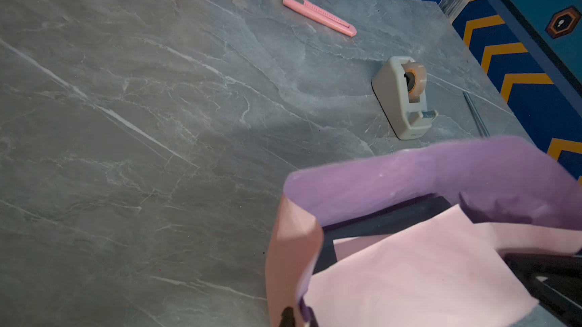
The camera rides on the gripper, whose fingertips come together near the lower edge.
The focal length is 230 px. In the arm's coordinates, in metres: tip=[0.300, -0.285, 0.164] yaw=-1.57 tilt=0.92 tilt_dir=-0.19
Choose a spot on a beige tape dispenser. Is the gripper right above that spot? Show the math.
Beige tape dispenser: at (400, 79)
Going straight down, the gripper lands at: (258, 311)
Gap right in the picture ≈ 0.184 m
Gap up in the picture ≈ 0.291 m
Picture right, in the arm's axes = (cos(yaw), sin(yaw)) = (cos(-1.57), sin(-1.57)) = (0.001, -1.000)
Picture up, in the arm's axes = (-sin(yaw), cos(yaw)) = (1.000, 0.001)
Move = gap right · picture right + gap up · picture up = 0.184 · (0.001, -1.000) + 0.291 · (1.000, 0.001) = (0.291, -0.184) m
New position = tip + move = (0.300, -0.285) + (0.291, -0.184) = (0.591, -0.469) m
Distance to move = √(0.291² + (-0.184)²) = 0.344 m
Lined up (within 0.02 m)? 0.344 ≥ 0.02, so no
